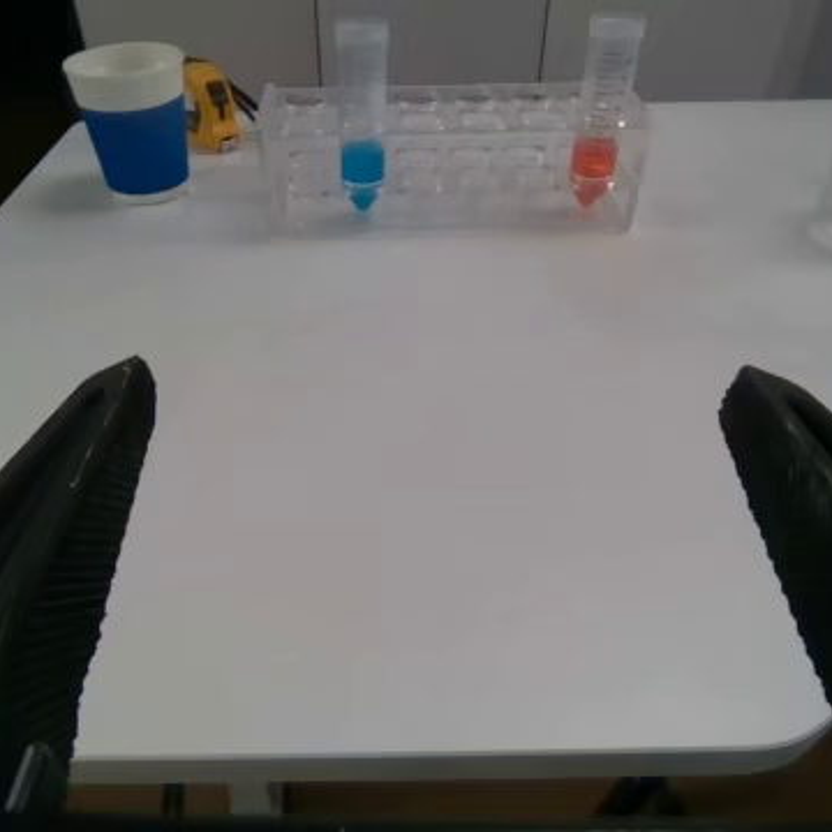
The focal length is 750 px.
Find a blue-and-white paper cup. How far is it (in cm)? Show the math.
Pixel: (128, 77)
Edges: (122, 45), (129, 202)
Apparent span = sqrt((129 - 122)**2 + (202 - 45)**2) = 157 px
Actual span ~ 10.6 cm
Distance = focal length * actual span / apparent span = 750 * 10.6 / 157 = 50.6 cm
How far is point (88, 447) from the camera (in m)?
0.094
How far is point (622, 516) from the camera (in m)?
0.298
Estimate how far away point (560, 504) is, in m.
0.303
